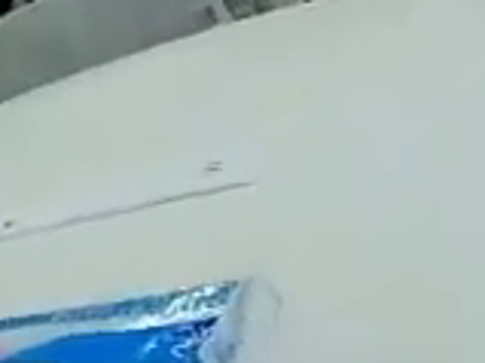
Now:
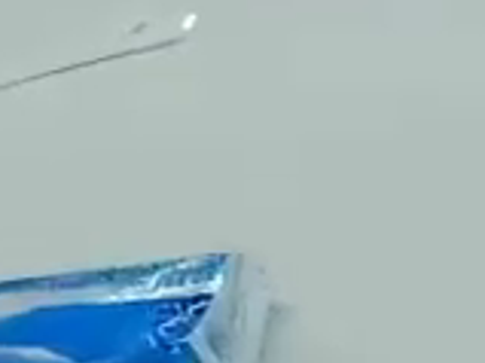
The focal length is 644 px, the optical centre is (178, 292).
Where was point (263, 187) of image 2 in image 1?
[344, 314]
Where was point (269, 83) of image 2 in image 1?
[334, 223]
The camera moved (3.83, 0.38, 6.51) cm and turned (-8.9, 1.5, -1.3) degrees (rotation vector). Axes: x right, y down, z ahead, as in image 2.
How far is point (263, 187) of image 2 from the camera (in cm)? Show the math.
In image 1: (344, 314)
Lens distortion: small
Without the rotation = (344, 314) rotated by (8.9, -1.5, 1.3) degrees = (328, 217)
Shift in x = 328 - 263 = 65 px
Pixels from centre = 328 - 178 = 150 px
Depth = (focal length * move right - pixels from centre * move ahead) / shift = (644 * 3.83 - 150 * 6.51) / 65 = (2466.52 - 976.5) / 65 = 1490.02 / 65 = 22.9 cm
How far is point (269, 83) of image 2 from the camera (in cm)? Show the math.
In image 1: (334, 223)
Lens distortion: too large to triangulate
Estimated depth ≈ 27.8 cm
